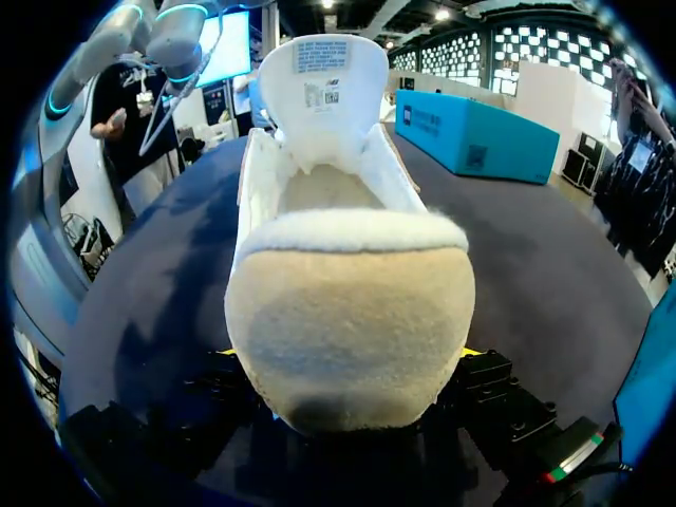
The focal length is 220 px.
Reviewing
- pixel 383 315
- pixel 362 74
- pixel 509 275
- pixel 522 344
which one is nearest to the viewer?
pixel 383 315

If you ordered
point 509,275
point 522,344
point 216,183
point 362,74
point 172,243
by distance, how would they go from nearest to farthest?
point 362,74 < point 522,344 < point 509,275 < point 172,243 < point 216,183

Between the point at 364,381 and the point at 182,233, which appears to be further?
the point at 182,233

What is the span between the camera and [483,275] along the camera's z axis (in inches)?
7.00

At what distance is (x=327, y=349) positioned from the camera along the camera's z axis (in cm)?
4.9

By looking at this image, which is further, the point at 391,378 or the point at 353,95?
the point at 353,95

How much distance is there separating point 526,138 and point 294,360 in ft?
1.643

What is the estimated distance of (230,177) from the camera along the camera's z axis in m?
0.367

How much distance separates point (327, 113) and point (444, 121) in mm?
316

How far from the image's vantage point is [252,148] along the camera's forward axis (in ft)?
0.301

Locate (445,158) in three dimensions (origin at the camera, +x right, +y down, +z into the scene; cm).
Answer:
(17.3, -18.9, 36.0)

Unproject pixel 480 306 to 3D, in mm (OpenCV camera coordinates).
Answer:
(101, 37, 154)

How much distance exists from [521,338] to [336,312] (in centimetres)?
16.5

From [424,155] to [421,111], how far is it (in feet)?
0.367

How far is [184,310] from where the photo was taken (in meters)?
0.153

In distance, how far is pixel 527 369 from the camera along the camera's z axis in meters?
0.109

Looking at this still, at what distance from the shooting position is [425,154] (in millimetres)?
423

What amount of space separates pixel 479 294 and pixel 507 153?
1.088 feet

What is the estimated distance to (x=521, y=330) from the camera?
134 millimetres

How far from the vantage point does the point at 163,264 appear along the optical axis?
0.196 meters

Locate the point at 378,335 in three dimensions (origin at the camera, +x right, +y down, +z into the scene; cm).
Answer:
(0.6, 1.7, 4.9)

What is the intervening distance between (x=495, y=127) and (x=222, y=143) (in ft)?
2.986

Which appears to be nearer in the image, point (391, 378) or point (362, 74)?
point (391, 378)
